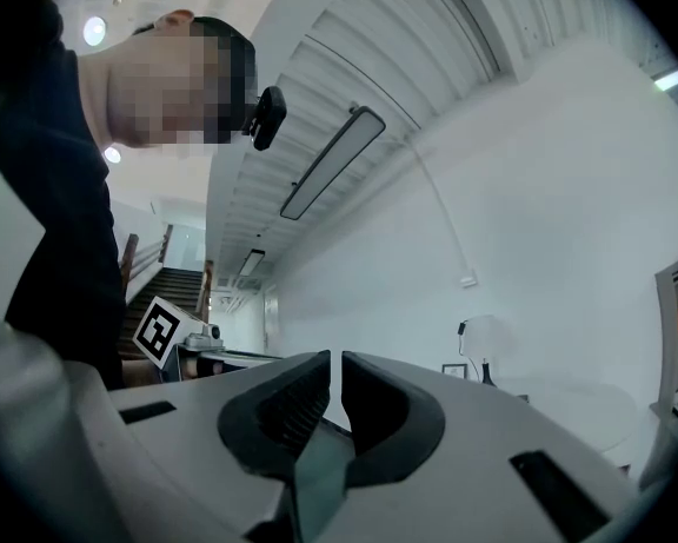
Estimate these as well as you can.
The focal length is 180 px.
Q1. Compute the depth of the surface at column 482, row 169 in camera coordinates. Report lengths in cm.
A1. 72.2 centimeters

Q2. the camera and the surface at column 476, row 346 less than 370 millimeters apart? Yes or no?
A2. no

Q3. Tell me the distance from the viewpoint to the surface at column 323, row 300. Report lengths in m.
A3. 1.719 meters

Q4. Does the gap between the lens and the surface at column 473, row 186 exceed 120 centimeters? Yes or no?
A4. no

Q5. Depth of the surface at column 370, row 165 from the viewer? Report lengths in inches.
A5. 57.5 inches

